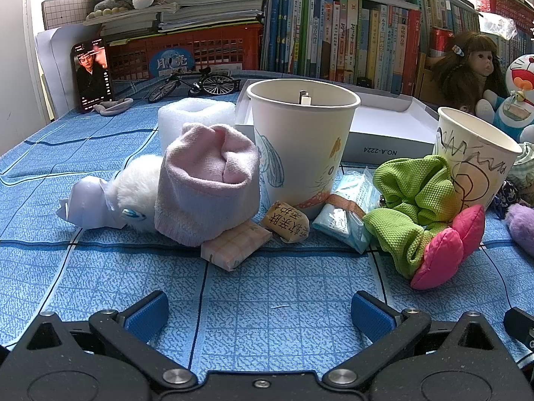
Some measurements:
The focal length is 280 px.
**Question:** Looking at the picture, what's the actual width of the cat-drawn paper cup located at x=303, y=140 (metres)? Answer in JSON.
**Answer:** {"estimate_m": 0.062}

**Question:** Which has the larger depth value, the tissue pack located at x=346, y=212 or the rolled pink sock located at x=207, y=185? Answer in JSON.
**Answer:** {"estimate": "tissue pack"}

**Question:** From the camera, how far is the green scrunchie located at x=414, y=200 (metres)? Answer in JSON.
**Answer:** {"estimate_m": 0.178}

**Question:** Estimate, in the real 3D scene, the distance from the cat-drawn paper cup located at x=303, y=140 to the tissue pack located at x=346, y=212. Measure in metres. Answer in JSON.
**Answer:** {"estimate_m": 0.063}

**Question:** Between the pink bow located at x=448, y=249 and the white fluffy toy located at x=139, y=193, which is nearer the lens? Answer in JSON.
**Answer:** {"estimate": "pink bow"}

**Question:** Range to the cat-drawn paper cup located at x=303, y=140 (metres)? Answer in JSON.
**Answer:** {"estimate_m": 0.163}

